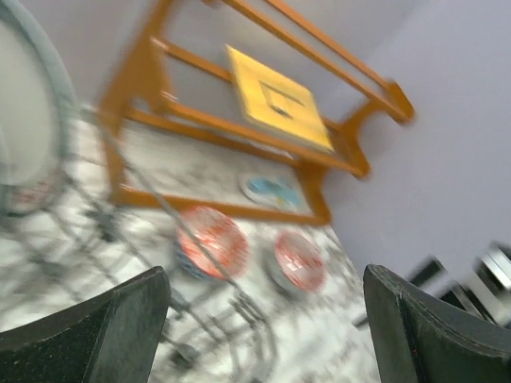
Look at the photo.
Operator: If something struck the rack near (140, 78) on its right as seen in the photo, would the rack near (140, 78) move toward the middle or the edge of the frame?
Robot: the edge
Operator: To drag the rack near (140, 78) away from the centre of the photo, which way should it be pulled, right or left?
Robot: left
